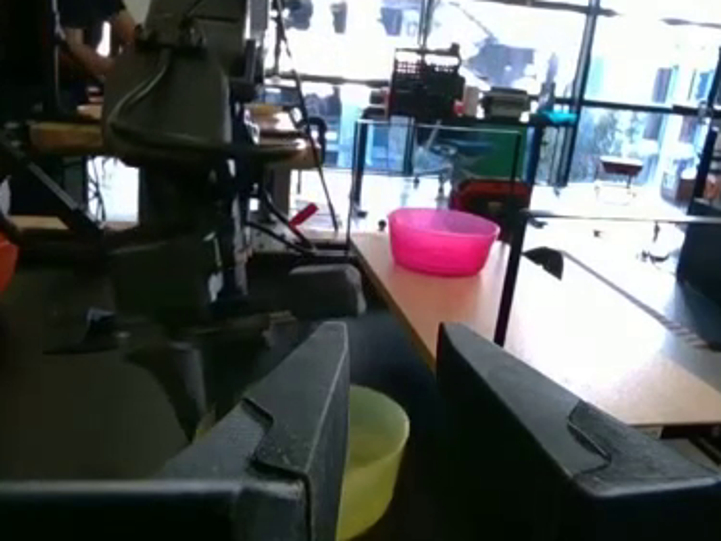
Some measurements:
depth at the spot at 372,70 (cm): 380
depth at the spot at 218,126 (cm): 30
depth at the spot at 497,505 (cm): 8
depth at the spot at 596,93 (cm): 418
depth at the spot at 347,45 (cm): 375
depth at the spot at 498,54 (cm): 400
